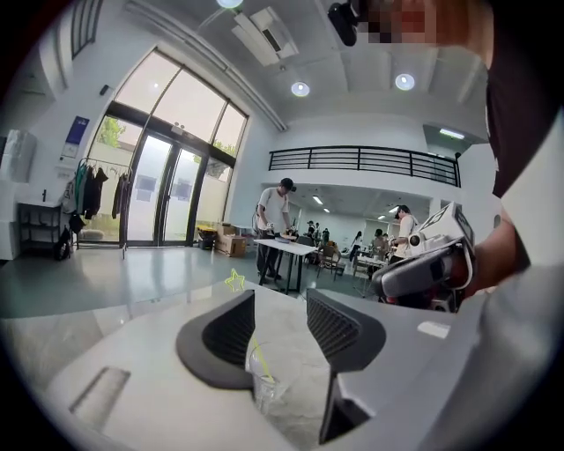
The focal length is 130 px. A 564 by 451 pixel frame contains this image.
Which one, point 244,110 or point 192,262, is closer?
point 192,262

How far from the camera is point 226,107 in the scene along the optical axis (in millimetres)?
2964

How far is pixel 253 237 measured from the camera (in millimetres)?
3845

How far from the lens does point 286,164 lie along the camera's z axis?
4.221 meters

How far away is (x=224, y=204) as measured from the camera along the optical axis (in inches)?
145.20

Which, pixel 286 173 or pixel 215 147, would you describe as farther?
pixel 286 173

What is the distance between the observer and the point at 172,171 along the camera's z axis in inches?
89.88

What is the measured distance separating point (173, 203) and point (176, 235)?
749 mm

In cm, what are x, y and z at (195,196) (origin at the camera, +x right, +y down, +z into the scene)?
(-207.5, -69.1, 285.3)

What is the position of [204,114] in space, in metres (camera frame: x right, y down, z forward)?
(-1.944, -2.791, 2.493)

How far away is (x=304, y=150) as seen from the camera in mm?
3951

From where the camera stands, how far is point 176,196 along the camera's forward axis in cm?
249.0

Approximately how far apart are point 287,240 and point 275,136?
459.1 centimetres

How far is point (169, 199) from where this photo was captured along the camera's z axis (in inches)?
92.75

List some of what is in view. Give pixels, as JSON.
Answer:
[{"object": "cup", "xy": [262, 380]}, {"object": "star", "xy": [235, 280]}]

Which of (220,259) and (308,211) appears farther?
(308,211)

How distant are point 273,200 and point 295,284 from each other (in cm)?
143.9

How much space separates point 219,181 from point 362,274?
4.775m
